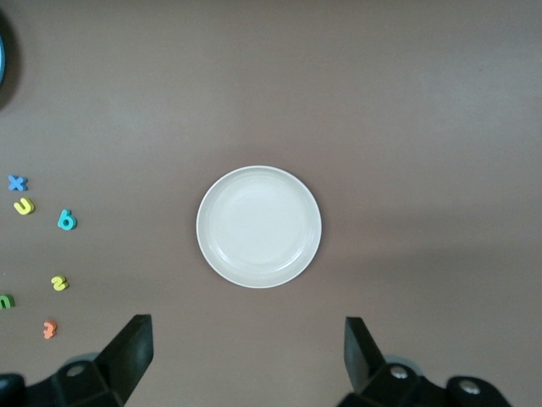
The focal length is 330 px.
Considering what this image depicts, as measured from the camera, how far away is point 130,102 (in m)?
0.520

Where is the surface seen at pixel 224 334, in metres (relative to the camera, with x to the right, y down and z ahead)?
(-0.085, 0.228, 0.576)

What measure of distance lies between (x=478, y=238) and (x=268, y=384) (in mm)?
442

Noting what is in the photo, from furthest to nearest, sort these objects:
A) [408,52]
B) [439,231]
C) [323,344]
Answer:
1. [323,344]
2. [439,231]
3. [408,52]

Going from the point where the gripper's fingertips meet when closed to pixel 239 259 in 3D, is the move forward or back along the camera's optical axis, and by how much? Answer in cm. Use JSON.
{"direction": "forward", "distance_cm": 38.4}

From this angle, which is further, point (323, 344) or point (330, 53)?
point (323, 344)

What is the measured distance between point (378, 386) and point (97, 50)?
59.2 centimetres

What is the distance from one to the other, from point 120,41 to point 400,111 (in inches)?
17.76

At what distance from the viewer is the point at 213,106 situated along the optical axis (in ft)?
1.696

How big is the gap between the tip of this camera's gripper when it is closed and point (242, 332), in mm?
444

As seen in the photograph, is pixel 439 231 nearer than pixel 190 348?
Yes

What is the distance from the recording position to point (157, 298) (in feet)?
1.868

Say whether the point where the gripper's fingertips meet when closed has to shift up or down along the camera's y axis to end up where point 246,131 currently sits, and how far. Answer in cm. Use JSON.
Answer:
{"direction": "up", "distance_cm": 17.6}

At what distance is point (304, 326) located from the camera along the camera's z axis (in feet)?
1.866

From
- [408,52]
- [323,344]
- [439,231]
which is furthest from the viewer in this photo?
[323,344]

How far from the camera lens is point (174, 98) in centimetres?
51.7

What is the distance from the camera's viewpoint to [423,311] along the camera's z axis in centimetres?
55.9

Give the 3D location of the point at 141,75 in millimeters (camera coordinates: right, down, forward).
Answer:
(-207, -204, 513)

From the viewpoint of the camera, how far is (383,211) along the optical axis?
535mm

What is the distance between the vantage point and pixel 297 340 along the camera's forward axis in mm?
573

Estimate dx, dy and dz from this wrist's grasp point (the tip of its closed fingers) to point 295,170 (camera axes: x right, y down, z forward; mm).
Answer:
(48, -114, 366)

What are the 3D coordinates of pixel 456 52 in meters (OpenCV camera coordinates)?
(0.280, -0.233, 0.496)

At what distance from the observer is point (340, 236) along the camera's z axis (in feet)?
1.783

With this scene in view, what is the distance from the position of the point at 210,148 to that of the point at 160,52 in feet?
0.543

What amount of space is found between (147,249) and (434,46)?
56.2 centimetres

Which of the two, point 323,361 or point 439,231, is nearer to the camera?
point 439,231

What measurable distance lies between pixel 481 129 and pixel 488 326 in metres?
0.335
